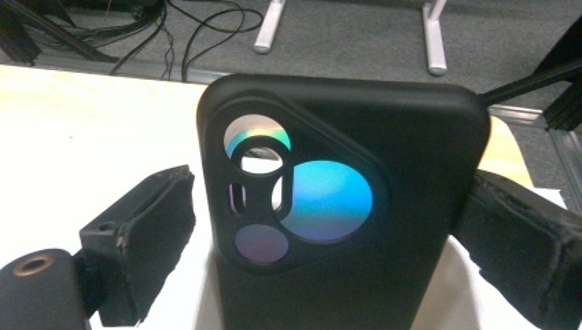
Q: distance between the black phone case at (343, 206) and the point at (239, 255)? Answer in a sentence.
The vector from the black phone case at (343, 206) to the point at (239, 255) has a length of 3.4 cm.

The point at (405, 293) or the point at (501, 109), which one's closer? Answer in a sentence.
Looking at the point at (501, 109) and the point at (405, 293), what sits nearer the lens is the point at (405, 293).

Of the point at (133, 261) and the point at (239, 255), which is a longer way from the camera? Answer in a sentence.
As for the point at (133, 261) and the point at (239, 255), the farther away is the point at (239, 255).

How far from the camera would you say the black phone case at (343, 206) is? Answer in a sentence.
The distance from the camera to the black phone case at (343, 206) is 7.9 cm.

In terms of distance from the camera, does the point at (493, 228) exceed the point at (327, 14)? Yes or no?
no

